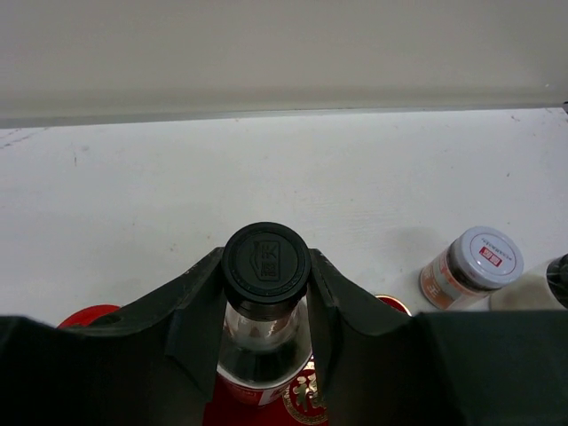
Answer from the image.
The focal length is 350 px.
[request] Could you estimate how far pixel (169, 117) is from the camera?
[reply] That's 0.515 meters.
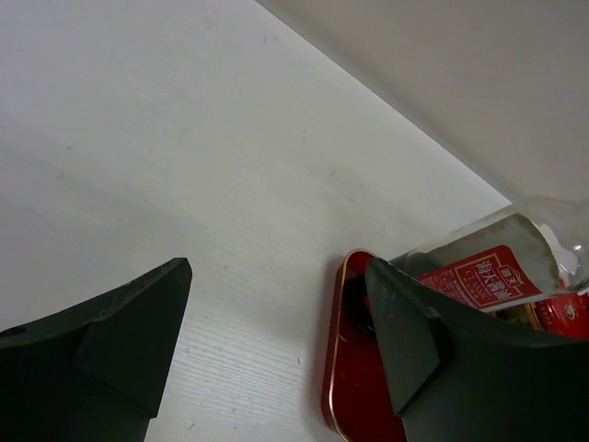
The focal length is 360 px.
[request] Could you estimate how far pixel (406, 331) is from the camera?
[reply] That's 0.100 meters.
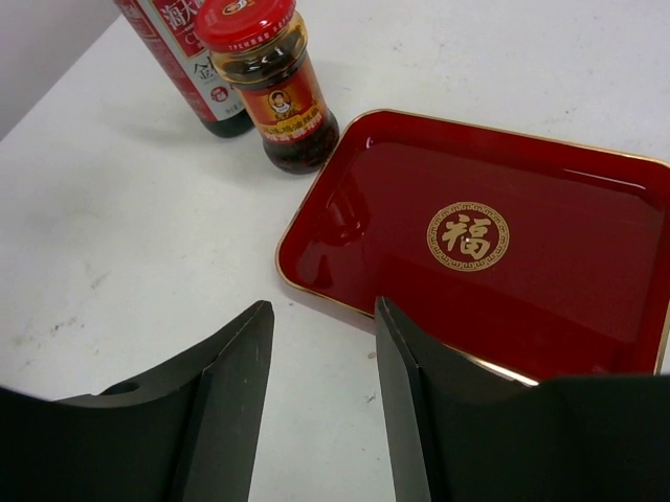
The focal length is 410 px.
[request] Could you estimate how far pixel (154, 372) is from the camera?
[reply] That's 0.084 meters.
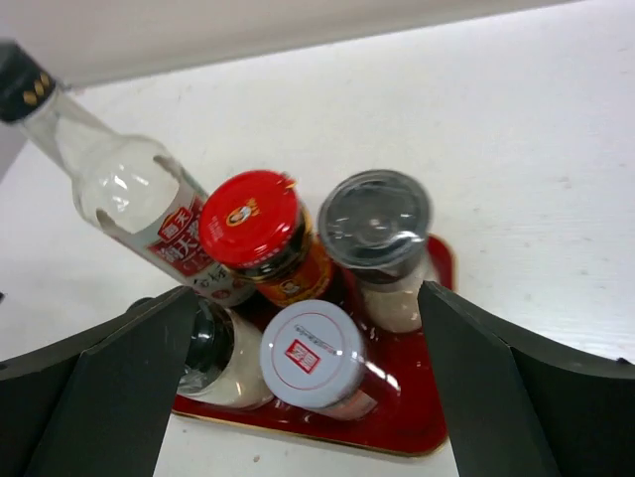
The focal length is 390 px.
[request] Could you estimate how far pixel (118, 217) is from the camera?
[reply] That's 0.223 meters.
